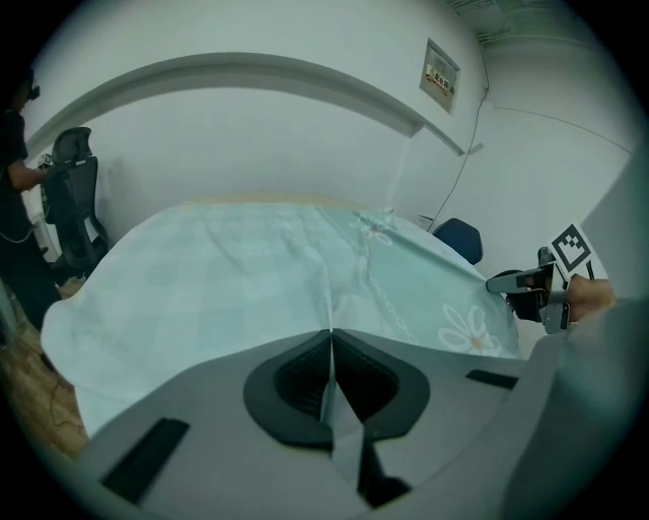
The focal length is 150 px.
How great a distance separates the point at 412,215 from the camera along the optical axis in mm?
1337

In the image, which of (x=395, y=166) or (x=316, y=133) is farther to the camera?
(x=395, y=166)

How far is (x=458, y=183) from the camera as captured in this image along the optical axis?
115.1 centimetres

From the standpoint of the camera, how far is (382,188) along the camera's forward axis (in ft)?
3.86

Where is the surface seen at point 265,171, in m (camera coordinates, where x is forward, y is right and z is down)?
(0.856, -0.381, -0.543)

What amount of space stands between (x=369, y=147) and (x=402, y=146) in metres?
0.31

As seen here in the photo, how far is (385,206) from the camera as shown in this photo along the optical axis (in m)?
1.29

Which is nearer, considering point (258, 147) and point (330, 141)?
point (258, 147)

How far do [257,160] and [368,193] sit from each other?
2.807 feet

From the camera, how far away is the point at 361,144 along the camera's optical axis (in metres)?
0.93

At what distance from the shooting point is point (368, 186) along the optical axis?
113.0 centimetres

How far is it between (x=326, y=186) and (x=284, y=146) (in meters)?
0.39

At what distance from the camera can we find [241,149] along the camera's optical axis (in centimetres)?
73.6

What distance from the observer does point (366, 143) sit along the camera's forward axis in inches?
36.51

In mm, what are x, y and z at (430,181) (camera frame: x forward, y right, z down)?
(1151, 959, -692)

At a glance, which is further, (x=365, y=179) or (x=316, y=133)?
(x=365, y=179)

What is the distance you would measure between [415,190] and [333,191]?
2.477 feet
